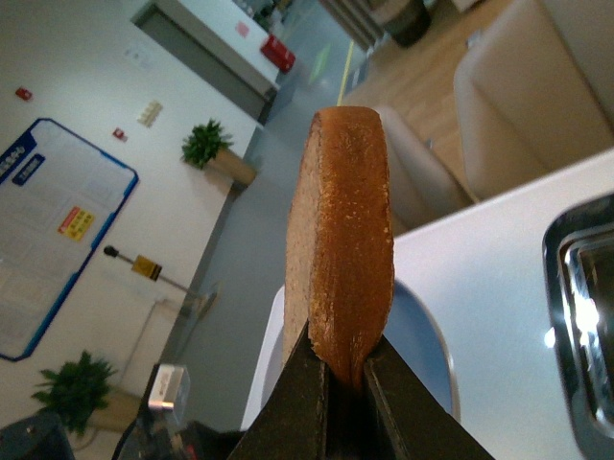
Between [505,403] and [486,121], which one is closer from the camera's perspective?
[505,403]

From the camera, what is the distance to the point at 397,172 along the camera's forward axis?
36.85 inches

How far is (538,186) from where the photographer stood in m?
0.641

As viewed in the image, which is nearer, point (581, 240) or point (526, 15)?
point (581, 240)

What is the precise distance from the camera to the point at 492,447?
486 mm

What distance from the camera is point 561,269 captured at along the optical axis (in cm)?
34.9

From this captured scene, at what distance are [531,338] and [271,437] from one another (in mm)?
568

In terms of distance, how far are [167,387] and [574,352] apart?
1.125ft

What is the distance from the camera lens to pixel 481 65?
704mm

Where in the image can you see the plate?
[423,326]

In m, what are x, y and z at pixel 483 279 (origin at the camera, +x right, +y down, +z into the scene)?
(0.290, 0.075, 0.628)

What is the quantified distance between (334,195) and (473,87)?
29.59 inches

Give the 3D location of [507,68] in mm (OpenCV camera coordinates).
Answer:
(369, -305, 695)

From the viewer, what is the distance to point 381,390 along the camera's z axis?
0.070 metres

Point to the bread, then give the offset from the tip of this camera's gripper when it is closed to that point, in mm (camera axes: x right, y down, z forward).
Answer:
(342, 259), offset (0, -17, -20)

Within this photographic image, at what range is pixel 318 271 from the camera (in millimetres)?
81

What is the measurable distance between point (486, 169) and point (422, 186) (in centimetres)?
19.1

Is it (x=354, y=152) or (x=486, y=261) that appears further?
(x=486, y=261)

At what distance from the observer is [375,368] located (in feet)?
0.246
